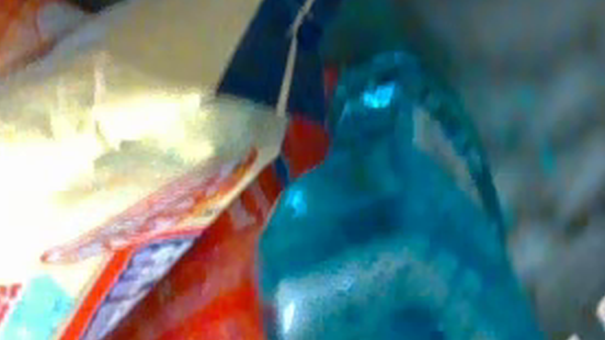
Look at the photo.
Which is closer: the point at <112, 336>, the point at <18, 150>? The point at <18, 150>
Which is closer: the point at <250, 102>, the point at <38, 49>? The point at <250, 102>
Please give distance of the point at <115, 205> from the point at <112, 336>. About 110mm
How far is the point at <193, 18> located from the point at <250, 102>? About 24mm
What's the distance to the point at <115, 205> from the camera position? About 103mm
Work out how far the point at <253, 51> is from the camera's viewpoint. About 104mm
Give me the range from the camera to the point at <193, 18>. About 109mm
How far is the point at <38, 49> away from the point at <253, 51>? About 100mm
